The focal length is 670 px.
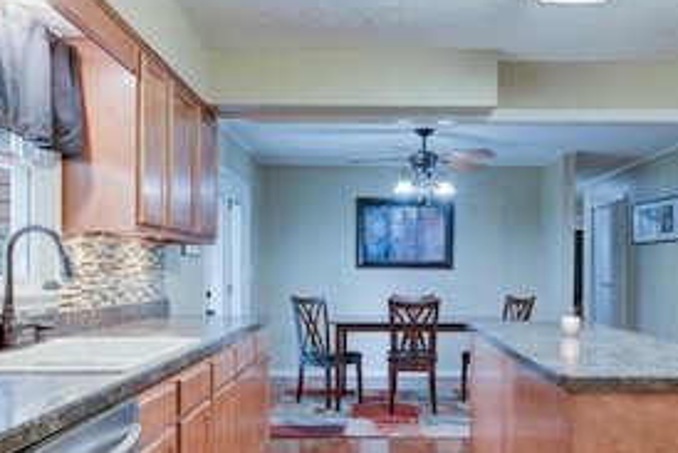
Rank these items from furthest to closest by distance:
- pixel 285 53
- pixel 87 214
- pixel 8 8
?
pixel 285 53 > pixel 87 214 > pixel 8 8

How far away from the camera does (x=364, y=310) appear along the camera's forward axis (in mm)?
7314

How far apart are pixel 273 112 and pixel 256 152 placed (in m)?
2.66

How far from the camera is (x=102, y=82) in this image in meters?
2.72

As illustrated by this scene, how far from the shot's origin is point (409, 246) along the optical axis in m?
7.33

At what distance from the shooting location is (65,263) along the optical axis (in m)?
2.25

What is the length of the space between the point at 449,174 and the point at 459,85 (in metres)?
3.49

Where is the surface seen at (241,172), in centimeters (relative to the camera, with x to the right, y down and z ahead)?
(-87, -48, 632)

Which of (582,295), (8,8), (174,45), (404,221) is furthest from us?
(582,295)

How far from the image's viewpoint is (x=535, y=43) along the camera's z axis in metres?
3.63

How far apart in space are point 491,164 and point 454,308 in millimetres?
1620

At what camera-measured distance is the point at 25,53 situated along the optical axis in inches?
91.6

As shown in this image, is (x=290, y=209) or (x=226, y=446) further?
(x=290, y=209)

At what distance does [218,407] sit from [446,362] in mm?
5037

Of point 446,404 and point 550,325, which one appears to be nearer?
point 550,325

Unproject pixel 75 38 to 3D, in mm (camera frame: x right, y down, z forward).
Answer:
(-959, -680, 2613)

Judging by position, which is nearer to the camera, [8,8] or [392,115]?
[8,8]

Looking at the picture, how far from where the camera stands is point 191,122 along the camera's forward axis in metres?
3.53

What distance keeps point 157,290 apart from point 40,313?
1222mm

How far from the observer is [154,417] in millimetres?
1887

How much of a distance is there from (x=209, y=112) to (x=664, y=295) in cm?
470

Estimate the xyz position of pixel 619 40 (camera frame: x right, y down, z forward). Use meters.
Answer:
(1.49, -0.97, 3.56)

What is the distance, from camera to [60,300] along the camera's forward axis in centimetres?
260
